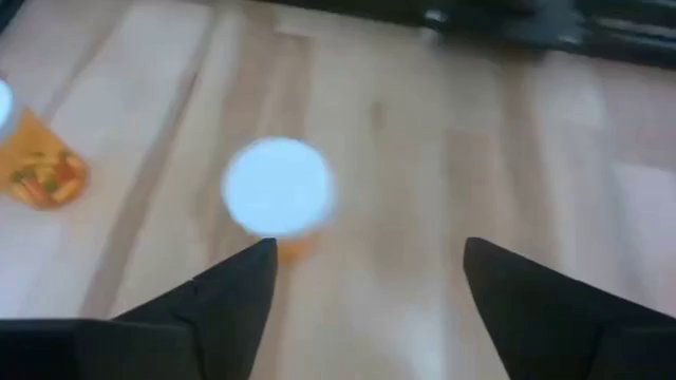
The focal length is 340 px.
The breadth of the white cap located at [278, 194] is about 4.7 centimetres.
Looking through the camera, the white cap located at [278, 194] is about 14.2 centimetres away.
